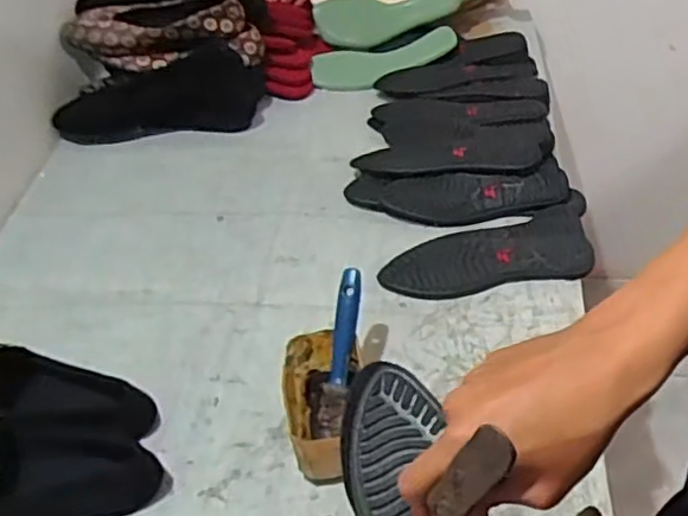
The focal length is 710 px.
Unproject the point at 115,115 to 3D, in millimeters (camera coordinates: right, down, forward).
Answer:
(-301, -195, 1046)

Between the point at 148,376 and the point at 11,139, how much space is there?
0.40 metres

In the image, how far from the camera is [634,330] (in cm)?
35.7

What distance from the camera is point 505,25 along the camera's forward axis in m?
1.22

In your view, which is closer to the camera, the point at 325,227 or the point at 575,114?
the point at 325,227

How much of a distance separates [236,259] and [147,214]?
0.14m

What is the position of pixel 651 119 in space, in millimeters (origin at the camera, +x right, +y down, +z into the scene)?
(658, -300, 1425)

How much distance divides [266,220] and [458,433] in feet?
1.89

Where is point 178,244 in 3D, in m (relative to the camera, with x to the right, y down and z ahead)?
(-0.188, -0.016, 0.894)

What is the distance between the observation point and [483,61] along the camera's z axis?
108.3 cm

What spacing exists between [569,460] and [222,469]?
1.337 feet

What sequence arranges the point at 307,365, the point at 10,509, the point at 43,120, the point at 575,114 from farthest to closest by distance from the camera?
the point at 575,114 > the point at 43,120 > the point at 307,365 > the point at 10,509

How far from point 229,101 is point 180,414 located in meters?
0.51

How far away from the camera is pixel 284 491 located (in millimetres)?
658

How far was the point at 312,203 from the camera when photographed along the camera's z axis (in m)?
0.92

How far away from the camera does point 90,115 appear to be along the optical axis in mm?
1037

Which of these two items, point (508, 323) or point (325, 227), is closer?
point (508, 323)

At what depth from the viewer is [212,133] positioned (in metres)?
1.04

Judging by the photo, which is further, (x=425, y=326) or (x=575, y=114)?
(x=575, y=114)

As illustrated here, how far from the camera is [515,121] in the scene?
96.6 cm

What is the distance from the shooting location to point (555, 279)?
78.9 cm

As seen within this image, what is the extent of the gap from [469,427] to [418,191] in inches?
21.48

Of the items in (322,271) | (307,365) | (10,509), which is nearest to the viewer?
(10,509)
